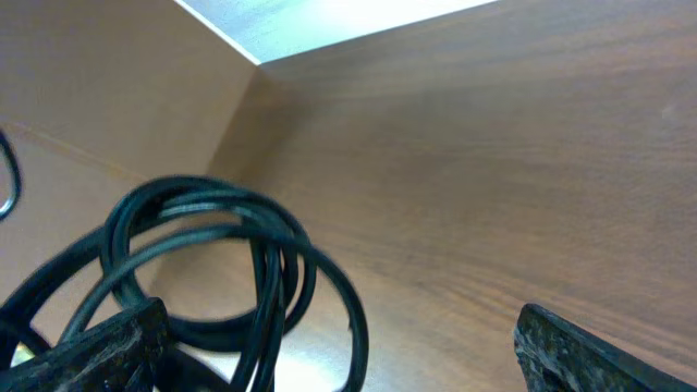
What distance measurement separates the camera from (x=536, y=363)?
0.282 ft

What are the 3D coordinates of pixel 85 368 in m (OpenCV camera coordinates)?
(-0.048, 0.032, 0.065)

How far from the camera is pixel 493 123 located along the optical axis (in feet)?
1.410

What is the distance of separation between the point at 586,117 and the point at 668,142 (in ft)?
0.237

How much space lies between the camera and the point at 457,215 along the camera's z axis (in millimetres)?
412

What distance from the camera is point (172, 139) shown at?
879 mm

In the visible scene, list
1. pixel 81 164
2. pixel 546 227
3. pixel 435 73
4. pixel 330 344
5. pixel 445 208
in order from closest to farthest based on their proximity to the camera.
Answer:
pixel 546 227
pixel 445 208
pixel 330 344
pixel 435 73
pixel 81 164

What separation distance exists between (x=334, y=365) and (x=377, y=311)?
0.287 feet

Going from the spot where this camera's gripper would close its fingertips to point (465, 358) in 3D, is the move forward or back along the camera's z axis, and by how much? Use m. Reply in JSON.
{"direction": "forward", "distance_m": 0.249}

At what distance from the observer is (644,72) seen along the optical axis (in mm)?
342

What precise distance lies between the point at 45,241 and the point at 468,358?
2.811ft

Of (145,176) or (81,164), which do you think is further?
(145,176)

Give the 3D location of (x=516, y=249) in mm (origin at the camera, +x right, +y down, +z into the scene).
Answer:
(172, 56, 353)

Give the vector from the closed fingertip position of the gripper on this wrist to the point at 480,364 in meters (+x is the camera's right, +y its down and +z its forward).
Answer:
(0.128, 0.126, 0.238)

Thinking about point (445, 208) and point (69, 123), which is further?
point (69, 123)

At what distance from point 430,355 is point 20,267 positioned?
83.6cm

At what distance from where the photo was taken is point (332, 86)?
0.706 metres

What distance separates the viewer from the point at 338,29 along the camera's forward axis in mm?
720

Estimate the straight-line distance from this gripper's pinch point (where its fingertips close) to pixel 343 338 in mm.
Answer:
381

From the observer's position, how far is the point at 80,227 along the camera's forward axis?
0.779 metres

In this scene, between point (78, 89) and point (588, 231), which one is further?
point (78, 89)

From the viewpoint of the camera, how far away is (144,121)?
2.727ft

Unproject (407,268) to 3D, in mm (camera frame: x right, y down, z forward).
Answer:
(75, 89, 426)

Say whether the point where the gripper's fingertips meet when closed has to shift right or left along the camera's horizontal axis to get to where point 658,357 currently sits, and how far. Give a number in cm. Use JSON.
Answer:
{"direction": "right", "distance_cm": 23.0}

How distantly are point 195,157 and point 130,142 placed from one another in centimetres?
15.4

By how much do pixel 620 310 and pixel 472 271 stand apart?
0.417 feet

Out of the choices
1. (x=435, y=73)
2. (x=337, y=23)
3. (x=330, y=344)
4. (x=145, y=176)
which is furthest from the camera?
(x=145, y=176)
